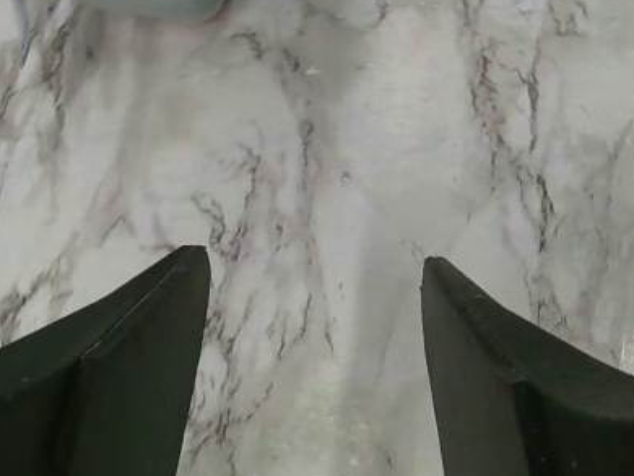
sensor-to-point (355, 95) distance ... 274 millimeters.
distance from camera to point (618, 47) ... 249 millimeters.
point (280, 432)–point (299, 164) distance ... 112 millimeters.
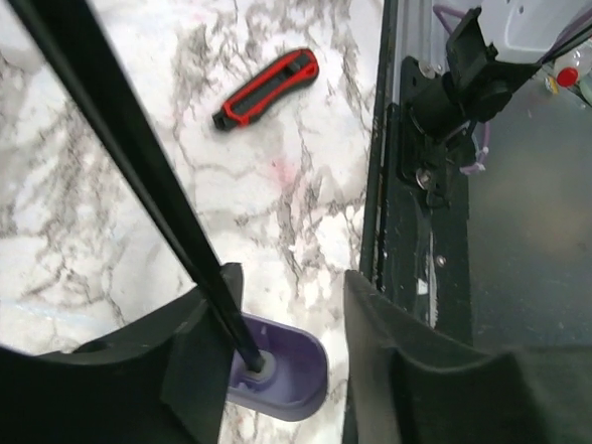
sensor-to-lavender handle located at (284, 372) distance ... 145 millimeters.
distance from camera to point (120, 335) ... 83 millimeters.
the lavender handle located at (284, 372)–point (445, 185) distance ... 390 millimeters.
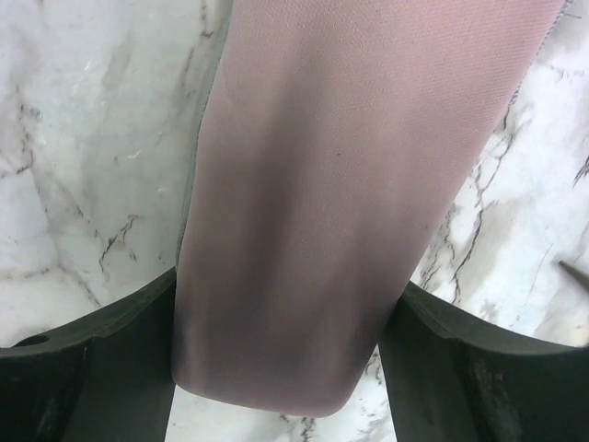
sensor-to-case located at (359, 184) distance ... 84 millimeters.
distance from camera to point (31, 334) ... 155 millimeters.
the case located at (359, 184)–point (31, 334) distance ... 159 millimeters.
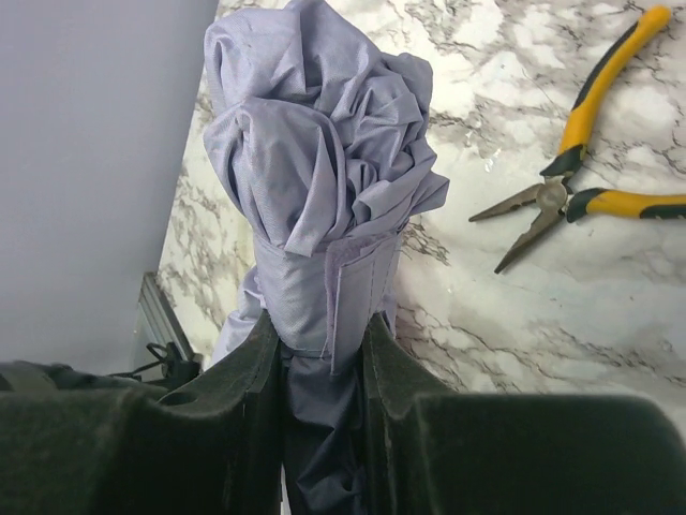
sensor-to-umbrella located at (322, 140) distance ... 91 millimeters.
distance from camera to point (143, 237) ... 815 millimeters.
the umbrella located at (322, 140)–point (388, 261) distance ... 35 millimeters.
